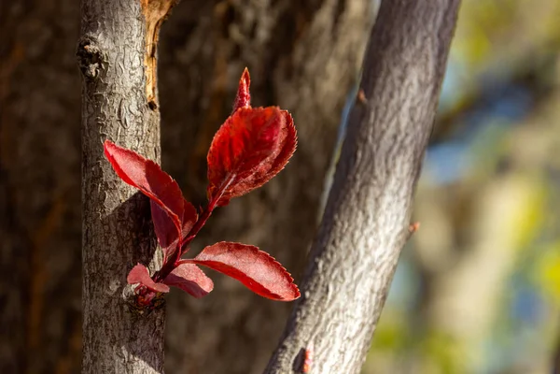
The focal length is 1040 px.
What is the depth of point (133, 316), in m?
0.262
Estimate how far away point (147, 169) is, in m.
0.256
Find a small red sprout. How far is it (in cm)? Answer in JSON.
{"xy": [228, 180], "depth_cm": 25.9}
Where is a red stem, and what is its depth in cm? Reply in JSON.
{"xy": [191, 234], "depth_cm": 26.5}
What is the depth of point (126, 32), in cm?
26.7
